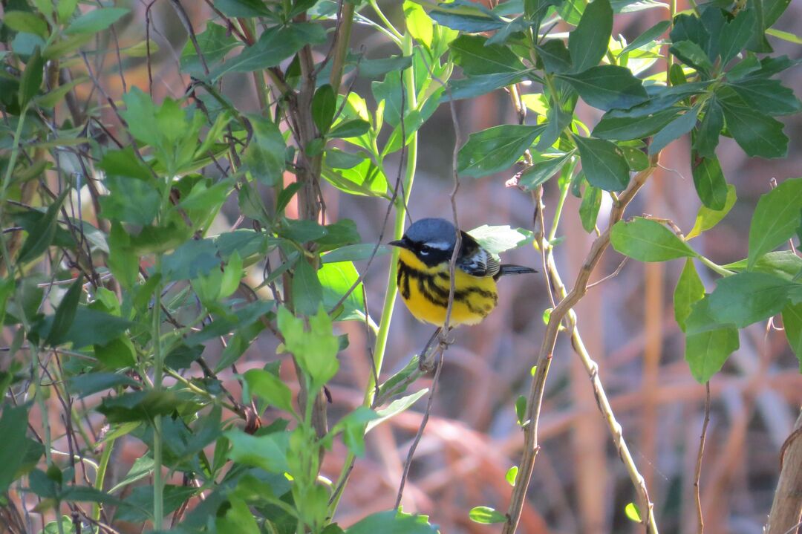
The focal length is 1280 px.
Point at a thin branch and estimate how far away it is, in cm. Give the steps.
Position in the image: (699, 459)
Edges: (699, 532), (708, 380)
Apparent size = √((708 - 699)² + (532 - 380)²) = 152 px
Real size ≈ 8.4 cm
Depth = focal length · real size / apparent size = 1280 · 8.4 / 152 = 70.7 cm
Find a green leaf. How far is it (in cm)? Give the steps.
Position in the image: (272, 48)
Edges: (209, 76), (322, 27)
Apparent size = √((322 - 209)² + (76 - 27)²) = 123 px
Real size ≈ 5.6 cm
Depth = focal length · real size / apparent size = 1280 · 5.6 / 123 = 58.3 cm
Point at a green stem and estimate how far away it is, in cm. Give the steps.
Position in the image: (393, 266)
Edges: (333, 515), (409, 38)
Apparent size = √((409 - 333)² + (515 - 38)²) = 483 px
Real size ≈ 26.8 cm
Depth = focal length · real size / apparent size = 1280 · 26.8 / 483 = 71.0 cm
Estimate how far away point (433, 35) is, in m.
0.71
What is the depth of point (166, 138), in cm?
49.7
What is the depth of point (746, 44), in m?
0.58
